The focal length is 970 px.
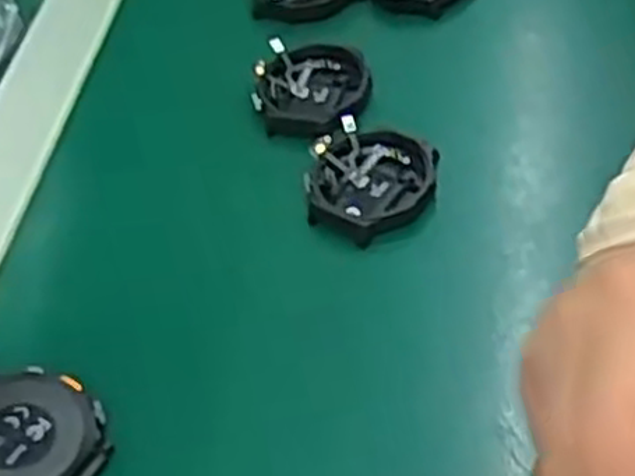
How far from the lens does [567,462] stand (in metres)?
0.23

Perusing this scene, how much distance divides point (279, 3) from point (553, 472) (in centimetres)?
30.4

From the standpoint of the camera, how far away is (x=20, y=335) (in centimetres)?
44.4

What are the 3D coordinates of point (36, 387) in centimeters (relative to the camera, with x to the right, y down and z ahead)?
(-9.3, 5.0, 33.7)

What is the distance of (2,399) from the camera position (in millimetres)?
334

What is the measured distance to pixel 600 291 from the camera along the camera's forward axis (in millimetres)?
242

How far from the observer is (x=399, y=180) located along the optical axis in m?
0.39

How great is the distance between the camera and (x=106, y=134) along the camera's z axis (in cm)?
48.1

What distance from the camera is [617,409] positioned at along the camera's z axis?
225 millimetres

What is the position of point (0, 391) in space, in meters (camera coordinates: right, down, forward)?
(-0.104, 0.051, 0.336)

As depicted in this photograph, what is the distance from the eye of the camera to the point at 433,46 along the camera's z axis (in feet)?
1.50

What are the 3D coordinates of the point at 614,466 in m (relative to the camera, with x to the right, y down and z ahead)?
(0.071, 0.054, 0.223)

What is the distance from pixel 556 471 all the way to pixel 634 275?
2.11 inches

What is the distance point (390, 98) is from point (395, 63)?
0.02 meters

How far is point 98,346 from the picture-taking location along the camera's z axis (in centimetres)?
47.0
